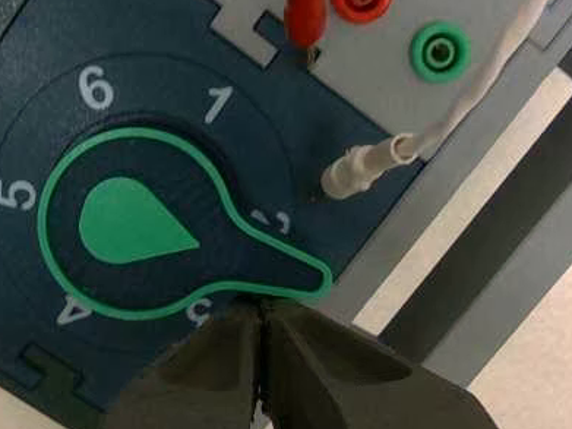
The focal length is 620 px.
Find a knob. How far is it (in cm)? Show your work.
Position in the image: (138, 227)
Edges: (167, 131), (191, 303)
Apparent span = √((191 − 167)² + (303 − 131)²) = 174 px
True span ≈ 3.7 cm
Depth = focal length × true span / apparent span = 620 × 3.7 / 174 = 13.2 cm
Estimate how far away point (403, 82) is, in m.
0.15
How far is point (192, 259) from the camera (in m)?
0.13
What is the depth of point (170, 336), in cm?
15.6
